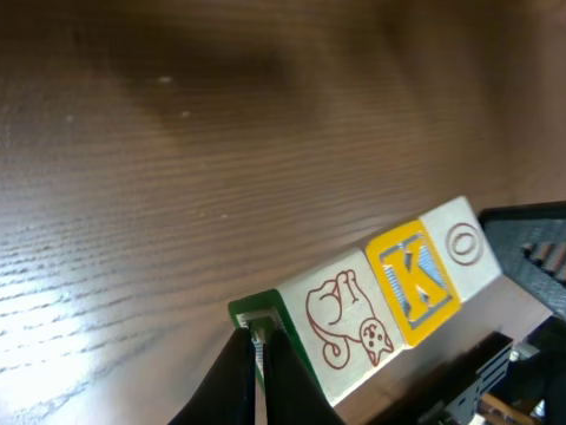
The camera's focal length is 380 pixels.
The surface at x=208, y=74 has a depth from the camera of 7 in.
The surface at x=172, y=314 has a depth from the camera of 8 in.
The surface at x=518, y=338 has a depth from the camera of 24 in.
